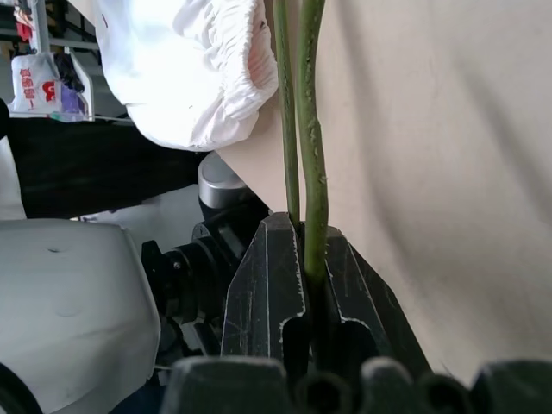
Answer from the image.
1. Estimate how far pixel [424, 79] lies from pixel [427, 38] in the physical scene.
~11 millimeters
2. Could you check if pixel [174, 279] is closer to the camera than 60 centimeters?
yes
